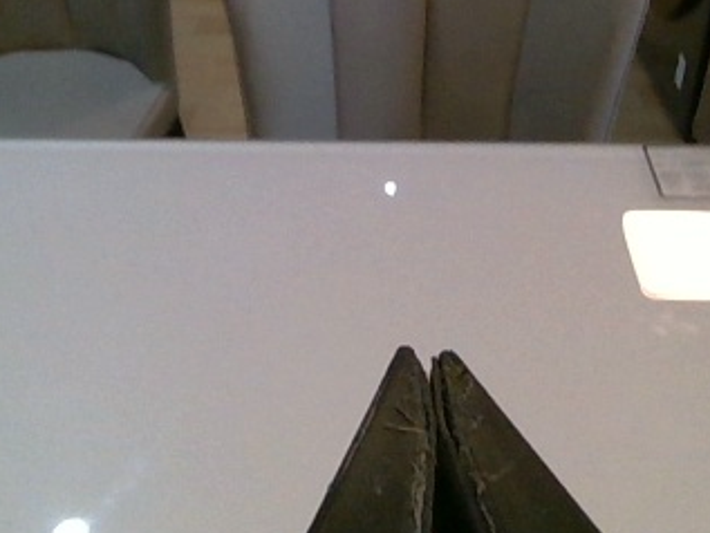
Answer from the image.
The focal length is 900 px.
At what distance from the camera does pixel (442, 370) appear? 9.7 cm
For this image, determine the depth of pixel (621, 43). 94.6 cm
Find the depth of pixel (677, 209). 70.7 cm
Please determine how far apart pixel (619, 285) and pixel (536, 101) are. 43.3 cm
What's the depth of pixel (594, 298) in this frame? 62.8 cm
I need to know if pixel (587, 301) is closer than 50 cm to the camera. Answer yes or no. No
